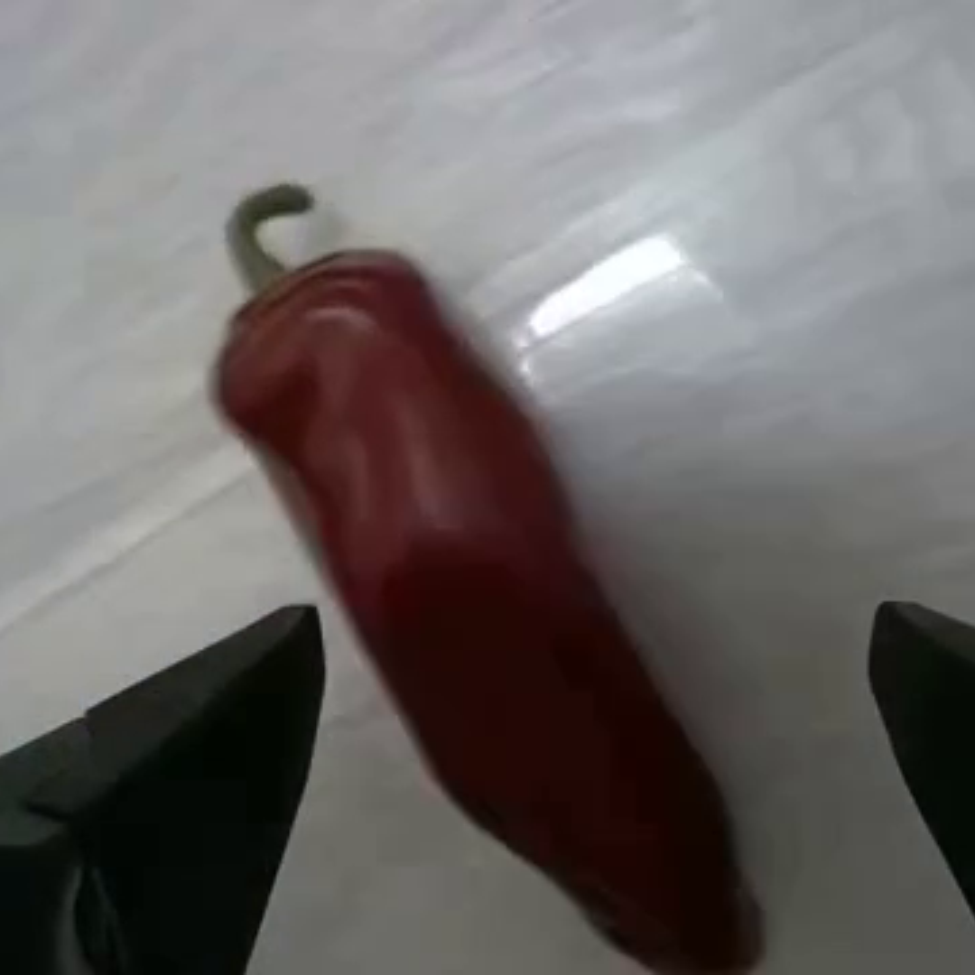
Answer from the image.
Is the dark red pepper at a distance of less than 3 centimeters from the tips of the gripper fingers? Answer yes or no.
Yes
